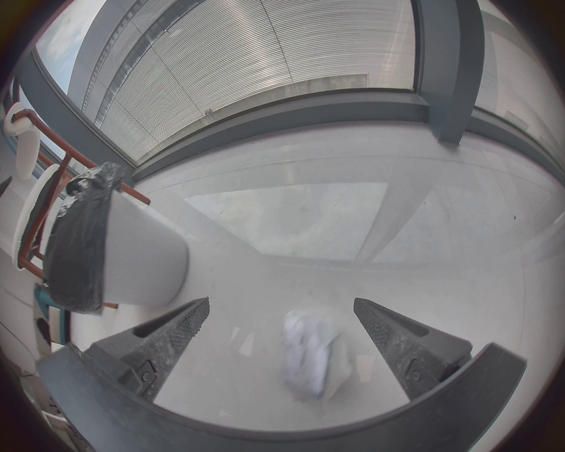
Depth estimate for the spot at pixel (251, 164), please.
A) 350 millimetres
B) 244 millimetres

A)

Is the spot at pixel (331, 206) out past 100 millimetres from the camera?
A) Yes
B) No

A)

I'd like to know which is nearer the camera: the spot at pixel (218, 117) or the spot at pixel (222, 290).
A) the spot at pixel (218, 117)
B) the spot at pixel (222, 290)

B)

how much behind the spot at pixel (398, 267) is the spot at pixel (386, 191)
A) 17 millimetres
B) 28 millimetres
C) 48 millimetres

C)

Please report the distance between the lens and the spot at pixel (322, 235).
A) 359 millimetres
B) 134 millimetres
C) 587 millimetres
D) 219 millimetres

D)

